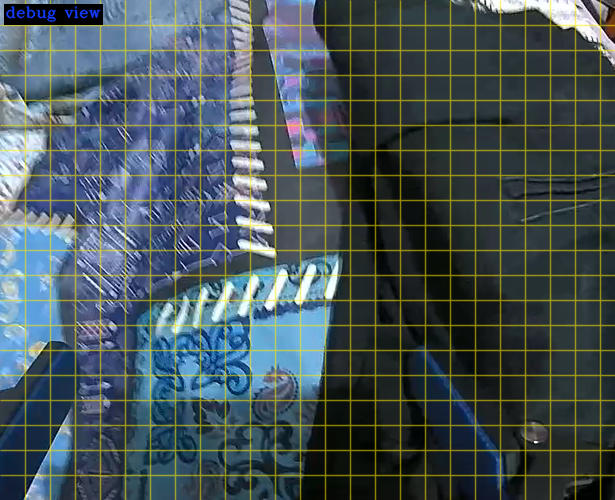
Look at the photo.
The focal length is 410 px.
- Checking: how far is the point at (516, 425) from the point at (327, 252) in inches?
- Approximately 3.4 inches.
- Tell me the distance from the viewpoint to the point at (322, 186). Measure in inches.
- Approximately 6.1 inches.
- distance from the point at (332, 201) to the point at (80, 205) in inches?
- Approximately 5.8 inches.
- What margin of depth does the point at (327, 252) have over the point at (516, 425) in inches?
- Approximately 2.7 inches.
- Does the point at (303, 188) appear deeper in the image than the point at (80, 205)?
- No.
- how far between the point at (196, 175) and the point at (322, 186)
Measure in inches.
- Approximately 2.4 inches.
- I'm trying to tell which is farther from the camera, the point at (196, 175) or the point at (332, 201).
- The point at (196, 175).
